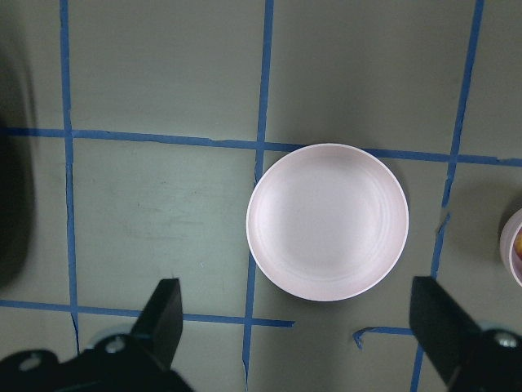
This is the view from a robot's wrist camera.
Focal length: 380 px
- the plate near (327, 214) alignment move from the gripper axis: Right: 5.7 cm, down: 5.3 cm.
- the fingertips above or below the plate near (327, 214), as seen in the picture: Below.
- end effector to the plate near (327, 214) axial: 32.4 cm.
